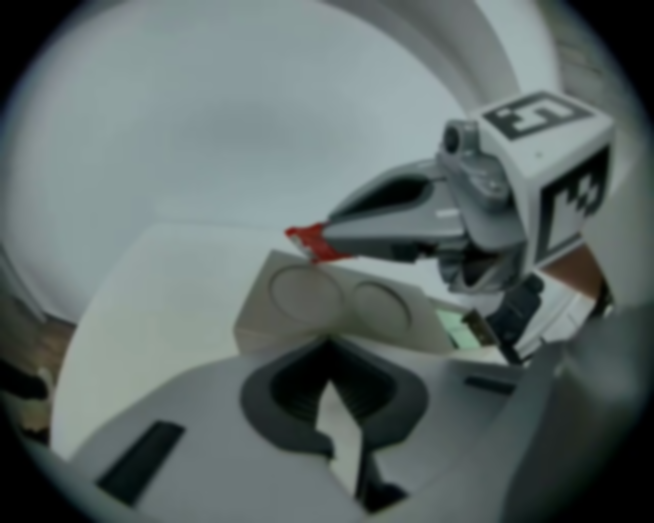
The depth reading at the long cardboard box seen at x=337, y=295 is 16.8 cm.
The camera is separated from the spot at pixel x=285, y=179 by 31.3 cm.
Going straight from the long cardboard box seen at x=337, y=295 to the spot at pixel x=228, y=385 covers 13.3 cm.
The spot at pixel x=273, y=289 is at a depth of 14.6 cm.
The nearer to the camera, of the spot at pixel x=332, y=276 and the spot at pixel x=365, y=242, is the spot at pixel x=365, y=242.
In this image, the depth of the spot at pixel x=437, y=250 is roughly 7.0 cm.
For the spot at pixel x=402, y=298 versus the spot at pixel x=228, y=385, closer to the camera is the spot at pixel x=228, y=385.
